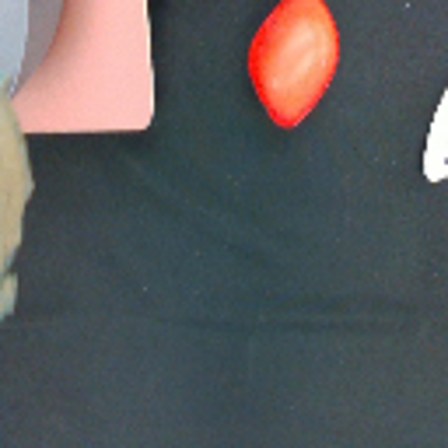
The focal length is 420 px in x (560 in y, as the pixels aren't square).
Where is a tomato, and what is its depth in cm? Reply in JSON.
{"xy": [292, 61], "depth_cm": 27.9}
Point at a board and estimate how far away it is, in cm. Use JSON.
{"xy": [89, 71], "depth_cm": 27.2}
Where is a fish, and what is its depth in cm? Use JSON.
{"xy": [435, 148], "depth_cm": 33.7}
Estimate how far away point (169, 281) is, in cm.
37.2
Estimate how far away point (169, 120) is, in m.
0.330
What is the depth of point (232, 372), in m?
0.403
